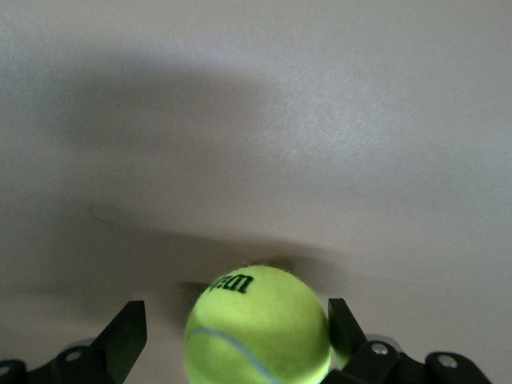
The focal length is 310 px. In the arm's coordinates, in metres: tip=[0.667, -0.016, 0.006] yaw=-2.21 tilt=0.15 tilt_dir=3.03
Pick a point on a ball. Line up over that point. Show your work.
Ball: pixel (258, 326)
Where the gripper would land: (237, 305)
Gap right in the picture: about 0.007 m
Gap up in the picture: about 0.015 m (as if seen from straight overhead; perspective puts the point's pixel below the landing spot)
Picture right, in the arm's axes = (cos(yaw), sin(yaw)) = (cos(-2.21), sin(-2.21)) = (-0.597, -0.803)
Picture up, in the arm's axes = (-sin(yaw), cos(yaw)) = (0.803, -0.597)
Move = gap right * picture right + gap up * picture up = 0.007 * (-0.597, -0.803) + 0.015 * (0.803, -0.597) = (0.008, -0.015) m
New position = tip + move = (0.667, -0.016) + (0.008, -0.015) = (0.675, -0.031) m
Length of the move = sqrt(0.008^2 + (-0.015)^2) = 0.017 m
Lined up already (within 0.02 m)? 0.017 < 0.02, so yes
